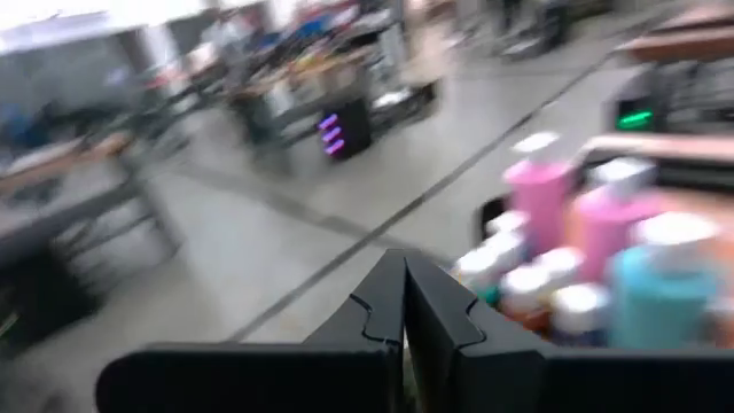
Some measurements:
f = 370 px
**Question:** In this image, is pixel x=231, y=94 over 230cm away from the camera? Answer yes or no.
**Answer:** yes

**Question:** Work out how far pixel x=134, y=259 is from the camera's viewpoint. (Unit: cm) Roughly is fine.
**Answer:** Pixel x=134, y=259 sits about 250cm away.

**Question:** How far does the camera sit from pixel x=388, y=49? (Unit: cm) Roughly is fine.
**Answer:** 400cm, roughly.

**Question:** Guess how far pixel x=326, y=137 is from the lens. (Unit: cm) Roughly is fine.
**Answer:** Depth: 318cm.

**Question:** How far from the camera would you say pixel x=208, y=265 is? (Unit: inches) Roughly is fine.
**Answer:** Maybe 90in.

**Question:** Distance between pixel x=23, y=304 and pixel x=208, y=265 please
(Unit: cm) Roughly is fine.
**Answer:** 90cm or so.

